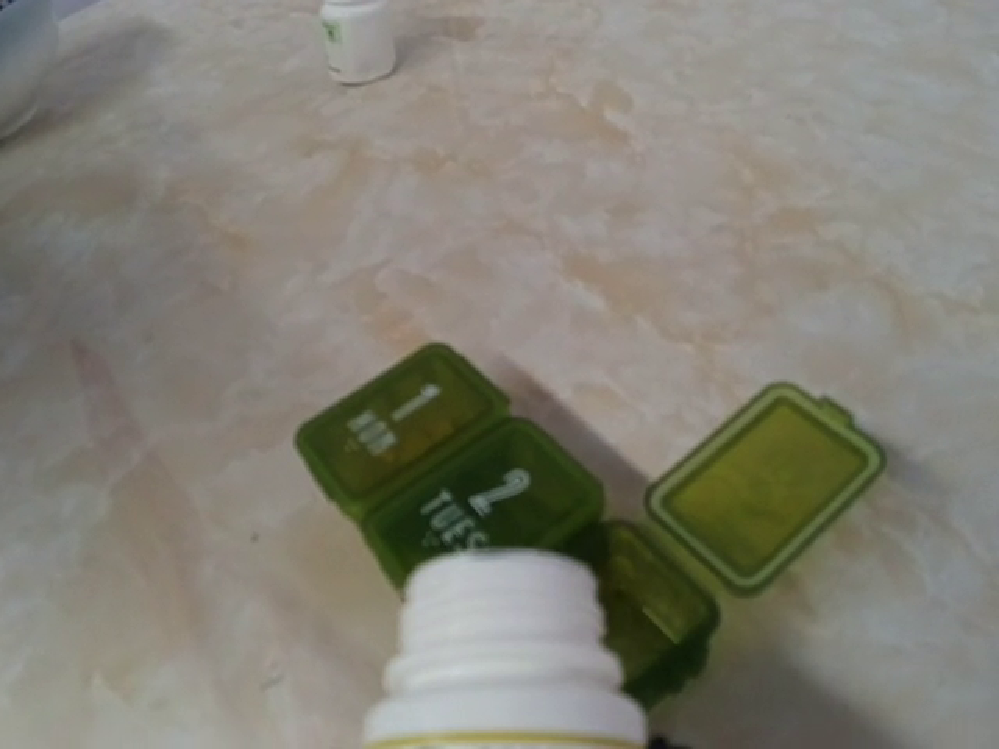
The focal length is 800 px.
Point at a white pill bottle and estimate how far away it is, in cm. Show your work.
Pixel: (359, 27)
Endpoints: (325, 43), (394, 37)
Size in pixels = √((394 - 325)² + (43 - 37)²) = 69 px
Real size ≈ 2.9 cm
Depth = focal length × real size / size in pixels = 800 × 2.9 / 69 = 33.6 cm
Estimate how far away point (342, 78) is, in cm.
32.9
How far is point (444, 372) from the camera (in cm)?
16.9
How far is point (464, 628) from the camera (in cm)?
8.7
